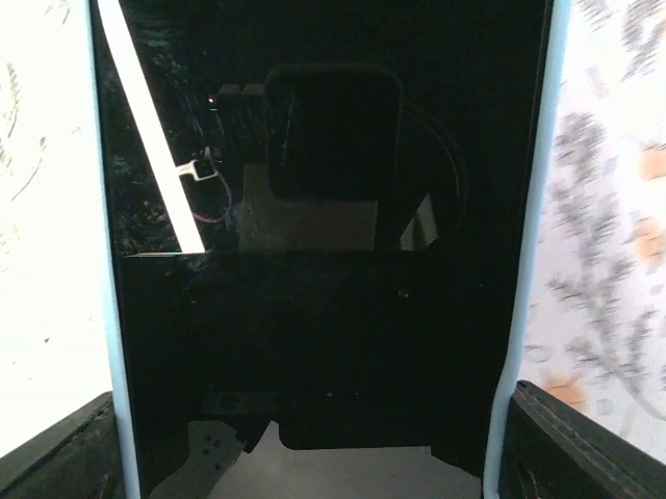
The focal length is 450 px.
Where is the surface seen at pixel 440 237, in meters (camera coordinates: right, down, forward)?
(0.018, -0.002, 0.075)

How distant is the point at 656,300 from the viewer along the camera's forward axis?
6.80 inches

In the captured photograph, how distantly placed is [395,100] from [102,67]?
0.044 metres

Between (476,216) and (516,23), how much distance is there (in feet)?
0.097

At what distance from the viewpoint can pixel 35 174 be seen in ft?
0.351

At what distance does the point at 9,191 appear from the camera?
106 millimetres

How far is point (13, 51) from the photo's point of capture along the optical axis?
4.00 inches

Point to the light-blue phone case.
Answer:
(539, 208)

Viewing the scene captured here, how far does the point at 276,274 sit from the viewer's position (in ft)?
0.243

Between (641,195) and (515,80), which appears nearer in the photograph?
(515,80)

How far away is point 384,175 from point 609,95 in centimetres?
12.2

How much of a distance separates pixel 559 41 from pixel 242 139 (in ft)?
0.167

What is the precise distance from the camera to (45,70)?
0.104 metres

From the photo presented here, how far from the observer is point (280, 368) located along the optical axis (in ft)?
0.257

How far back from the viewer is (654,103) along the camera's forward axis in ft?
0.517

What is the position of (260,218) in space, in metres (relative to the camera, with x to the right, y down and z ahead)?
(-0.012, -0.005, 0.072)

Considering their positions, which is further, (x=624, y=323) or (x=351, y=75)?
(x=624, y=323)

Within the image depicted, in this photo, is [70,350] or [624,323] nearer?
[70,350]
